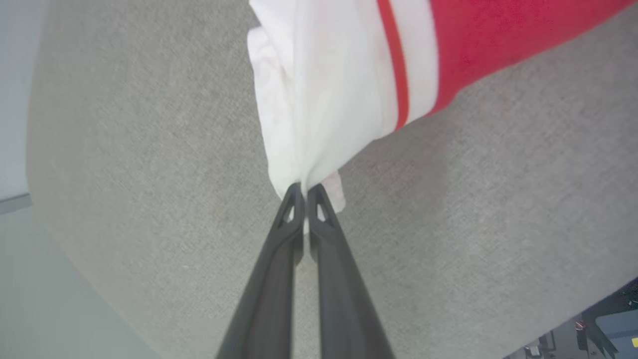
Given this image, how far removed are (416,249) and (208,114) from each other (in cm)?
15.9

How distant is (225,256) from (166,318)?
0.127 metres

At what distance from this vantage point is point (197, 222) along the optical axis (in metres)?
0.189

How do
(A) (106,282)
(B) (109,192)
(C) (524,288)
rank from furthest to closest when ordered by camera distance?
(A) (106,282) > (B) (109,192) > (C) (524,288)

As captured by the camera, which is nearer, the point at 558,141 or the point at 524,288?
the point at 558,141

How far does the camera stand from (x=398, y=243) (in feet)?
0.491

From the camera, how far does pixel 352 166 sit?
0.143m

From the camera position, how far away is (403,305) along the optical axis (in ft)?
0.534

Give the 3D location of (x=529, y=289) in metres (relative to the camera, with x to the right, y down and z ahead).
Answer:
(0.129, 0.071, 0.142)

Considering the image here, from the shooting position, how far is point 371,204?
14.7 centimetres

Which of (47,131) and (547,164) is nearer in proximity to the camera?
(547,164)

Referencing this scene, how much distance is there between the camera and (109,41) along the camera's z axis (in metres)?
0.180

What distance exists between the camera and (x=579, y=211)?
0.124 metres

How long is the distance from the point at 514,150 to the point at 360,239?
9.7cm

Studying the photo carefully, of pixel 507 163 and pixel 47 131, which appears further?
pixel 47 131

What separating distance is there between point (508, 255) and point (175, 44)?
0.808 feet

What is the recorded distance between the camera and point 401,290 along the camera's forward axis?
0.523ft

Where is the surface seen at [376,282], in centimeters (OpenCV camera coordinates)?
(3.9, 7.3, 16.2)

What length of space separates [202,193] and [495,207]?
0.621 ft

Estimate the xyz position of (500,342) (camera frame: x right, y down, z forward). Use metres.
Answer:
(0.123, 0.115, 0.157)

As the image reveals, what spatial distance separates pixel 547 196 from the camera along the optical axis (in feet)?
0.410

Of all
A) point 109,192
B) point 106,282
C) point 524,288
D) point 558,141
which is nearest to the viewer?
point 558,141

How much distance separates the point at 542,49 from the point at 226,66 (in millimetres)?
166
